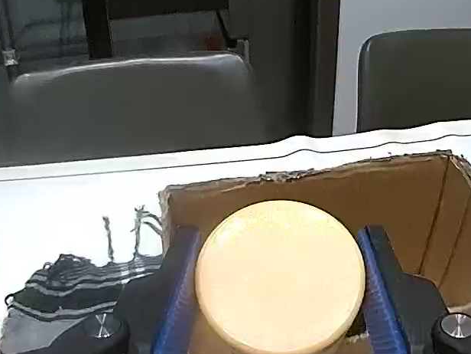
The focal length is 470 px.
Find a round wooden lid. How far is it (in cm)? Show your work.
Pixel: (277, 270)
Opposite edges: (196, 280), (364, 280)
Size in pixels = 364 - 196 = 168 px
Real size: about 3.7 cm
Distance from the camera = focal length * real size / size in pixels = 470 * 3.7 / 168 = 10.4 cm
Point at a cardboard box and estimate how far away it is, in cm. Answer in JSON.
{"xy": [452, 228], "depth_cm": 37.2}
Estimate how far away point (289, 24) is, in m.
1.695
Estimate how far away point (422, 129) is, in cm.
67.8
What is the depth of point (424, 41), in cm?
73.1
